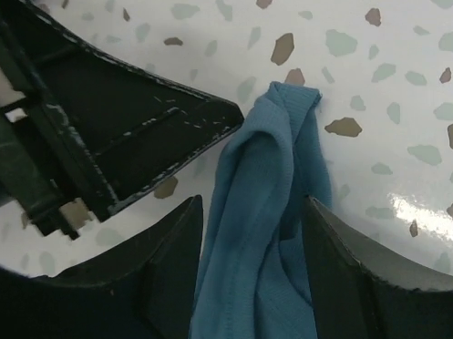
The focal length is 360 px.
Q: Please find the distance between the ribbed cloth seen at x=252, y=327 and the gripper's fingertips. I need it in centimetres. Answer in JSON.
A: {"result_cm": 7.8}
